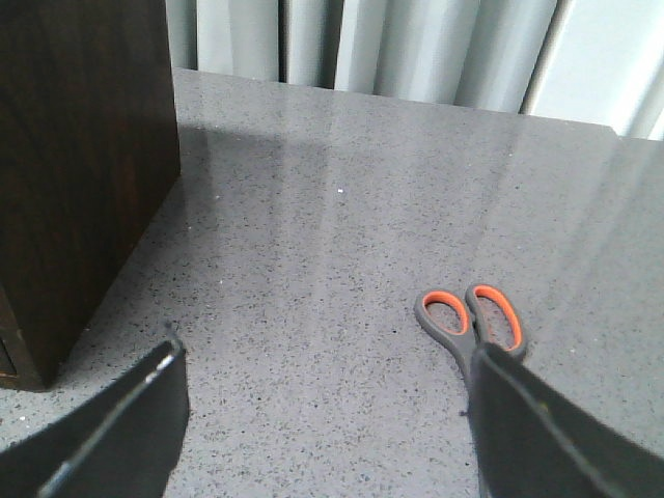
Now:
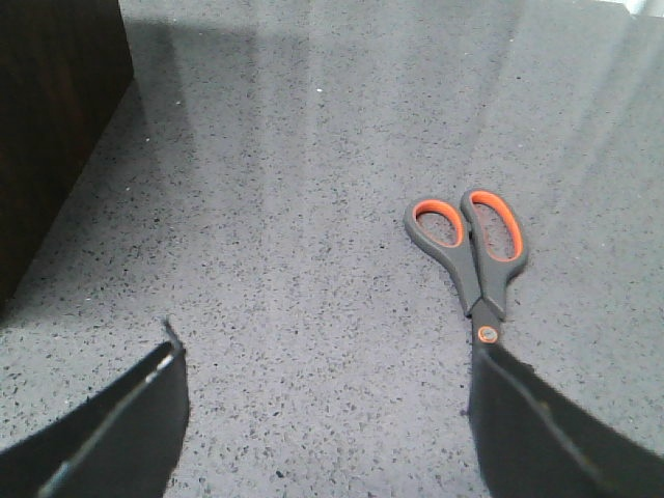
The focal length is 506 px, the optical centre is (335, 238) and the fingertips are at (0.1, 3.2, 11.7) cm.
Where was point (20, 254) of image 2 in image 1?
[75, 321]
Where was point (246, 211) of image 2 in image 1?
[273, 293]
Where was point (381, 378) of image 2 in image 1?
[393, 452]
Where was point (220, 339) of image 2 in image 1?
[247, 409]
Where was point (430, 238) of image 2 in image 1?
[437, 325]
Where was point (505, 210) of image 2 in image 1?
[506, 303]
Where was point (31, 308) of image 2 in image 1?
[82, 372]
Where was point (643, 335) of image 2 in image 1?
[634, 425]
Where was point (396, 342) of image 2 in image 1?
[407, 420]
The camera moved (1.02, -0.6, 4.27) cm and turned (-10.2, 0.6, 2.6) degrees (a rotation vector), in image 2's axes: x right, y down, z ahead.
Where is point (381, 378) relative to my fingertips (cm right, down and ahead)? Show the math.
In image 1: (393, 452)
Lens distortion: small
Corrected for the turn = (393, 452) rotated by (10.2, -0.6, -2.6) degrees = (392, 350)
Parallax in y = 350 - 378 = -28 px
Pixels from centre = 350 - 238 = 112 px
Depth = (focal length * move down - pixels from centre * move ahead) / parallax = (506 * (-0.6) - 112 * 4.27) / (-28) = (-303.6 - 478.24) / (-28) = -781.84 / (-28) = 27.9 cm
Right of the camera = (x - centre x) * depth / focal length = (381 - 335) * 27.9 / 506 = 2.5 cm
Down from the camera = (y - centre y) * depth / focal length = (378 - 238) * 27.9 / 506 = 7.7 cm
From the fingertips = (right, down, depth) - fingertips = (2.5, 7.7, 27.9) - (0.1, 3.2, 11.7) = (2.4, 4.5, 16.2) cm
Would the fingertips close on that exact spot? no
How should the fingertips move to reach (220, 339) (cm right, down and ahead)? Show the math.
In image 1: (247, 409)
Lens distortion: small
Corrected for the turn = (247, 409) rotated by (10.2, -0.6, -2.6) degrees = (251, 317)
Parallax in x = 251 - 220 = 31 px
Pixels from centre = 251 - 335 = -84 px
Depth = (focal length * move right - pixels from centre * move ahead) / parallax = (506 * 1.02 - (-84) * 4.27) / 31 = (516.12 - (-358.68)) / 31 = 874.8 / 31 = 28.2 cm
Right of the camera = (x - centre x) * depth / focal length = (220 - 335) * 28.2 / 506 = -6.4 cm
Down from the camera = (y - centre y) * depth / focal length = (339 - 238) * 28.2 / 506 = 5.6 cm
From the fingertips = (right, down, depth) - fingertips = (-6.4, 5.6, 28.2) - (0.1, 3.2, 11.7) = (-6.5, 2.4, 16.5) cm
Would the fingertips close on that exact spot? no
